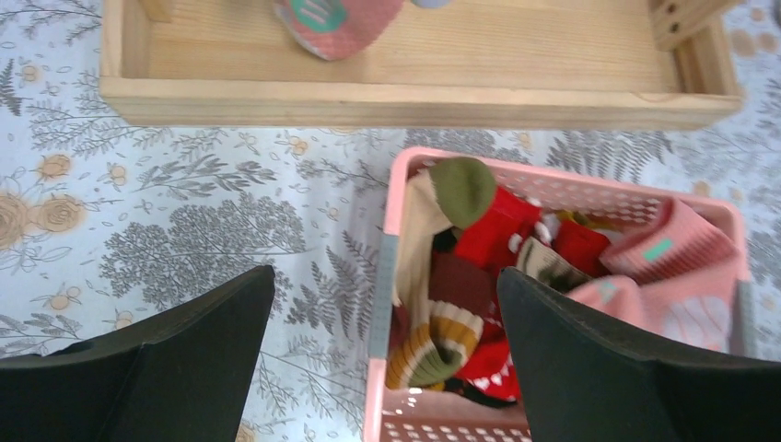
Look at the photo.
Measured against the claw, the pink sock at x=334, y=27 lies left.
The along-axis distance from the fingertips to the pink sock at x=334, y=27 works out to 24 centimeters.
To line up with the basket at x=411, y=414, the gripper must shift right.
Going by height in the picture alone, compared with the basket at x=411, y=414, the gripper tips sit higher.
